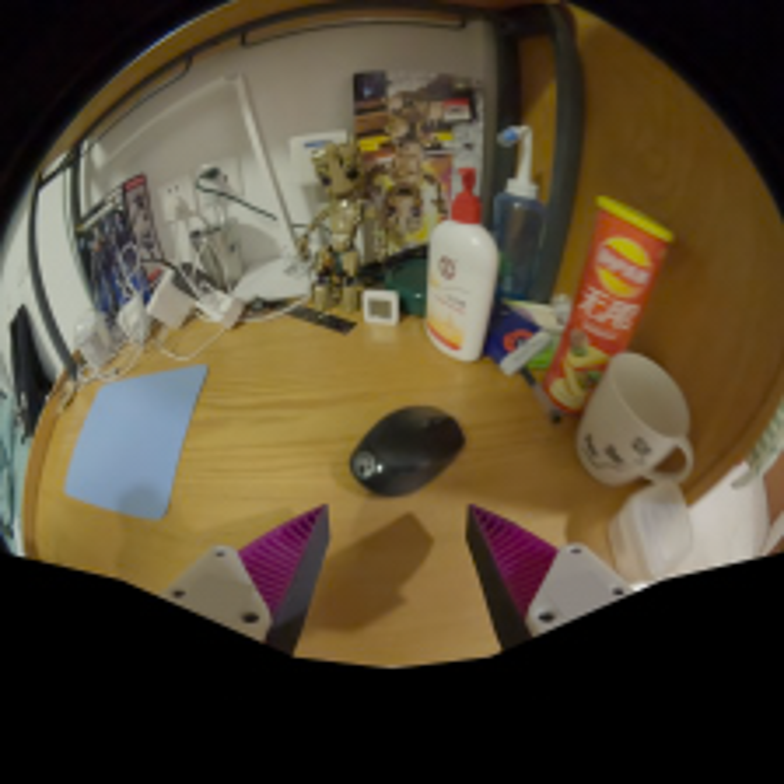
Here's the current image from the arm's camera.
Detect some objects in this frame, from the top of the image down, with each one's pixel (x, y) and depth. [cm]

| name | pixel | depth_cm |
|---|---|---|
| gold robot figurine | [341, 166] | 31.1 |
| blue spray bottle | [519, 215] | 30.9 |
| orange chip canister | [628, 253] | 15.1 |
| white pump bottle | [463, 257] | 24.6 |
| white power adapter | [169, 302] | 37.9 |
| white power adapter | [218, 306] | 38.0 |
| small white digital clock | [379, 306] | 37.0 |
| white mug | [645, 376] | 20.8 |
| black pen | [551, 411] | 28.0 |
| black computer mouse | [407, 449] | 22.5 |

